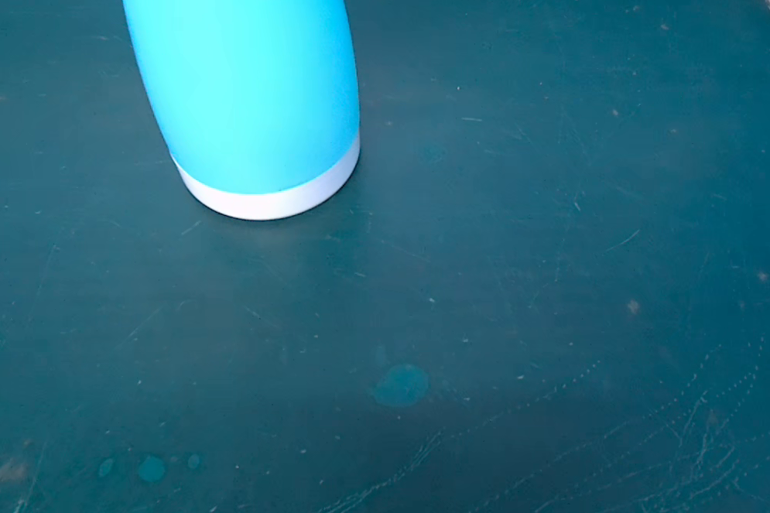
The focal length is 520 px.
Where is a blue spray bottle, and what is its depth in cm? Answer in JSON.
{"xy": [233, 3], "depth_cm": 16.5}
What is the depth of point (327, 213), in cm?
23.3
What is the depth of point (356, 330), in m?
0.202
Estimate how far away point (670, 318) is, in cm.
21.0
